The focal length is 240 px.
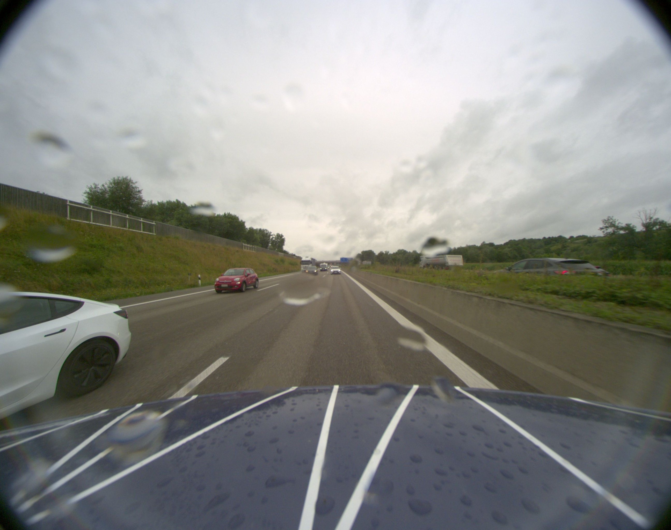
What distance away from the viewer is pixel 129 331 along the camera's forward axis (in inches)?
147

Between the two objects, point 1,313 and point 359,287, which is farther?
point 359,287

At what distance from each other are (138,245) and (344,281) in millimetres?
22165

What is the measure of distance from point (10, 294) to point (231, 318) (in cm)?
1311

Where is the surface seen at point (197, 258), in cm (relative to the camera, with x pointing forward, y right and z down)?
(3285, -1948, -126)

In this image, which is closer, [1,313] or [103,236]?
[1,313]

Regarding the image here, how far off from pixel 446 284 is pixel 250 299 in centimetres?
951

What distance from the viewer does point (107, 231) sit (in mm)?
23582

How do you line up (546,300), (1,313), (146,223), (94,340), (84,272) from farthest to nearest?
(146,223), (84,272), (546,300), (94,340), (1,313)

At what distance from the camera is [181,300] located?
41.8ft

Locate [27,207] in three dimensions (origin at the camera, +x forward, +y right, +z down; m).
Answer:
(19.22, -25.27, -4.87)

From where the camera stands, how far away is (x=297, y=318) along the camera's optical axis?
25.1 ft

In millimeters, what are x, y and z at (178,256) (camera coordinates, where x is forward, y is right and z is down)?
(29619, -19910, -1455)

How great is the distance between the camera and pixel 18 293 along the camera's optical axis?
12.0 metres

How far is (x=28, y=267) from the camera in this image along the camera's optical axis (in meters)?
14.3

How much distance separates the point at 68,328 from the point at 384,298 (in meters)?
10.2

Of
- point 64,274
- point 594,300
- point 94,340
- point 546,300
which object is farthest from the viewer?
point 64,274

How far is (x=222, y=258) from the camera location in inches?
1601

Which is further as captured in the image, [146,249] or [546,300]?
[146,249]

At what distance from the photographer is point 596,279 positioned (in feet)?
13.5

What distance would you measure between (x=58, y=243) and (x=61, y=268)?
13.7ft

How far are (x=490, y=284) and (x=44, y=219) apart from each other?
30.8 meters

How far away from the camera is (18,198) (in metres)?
18.7
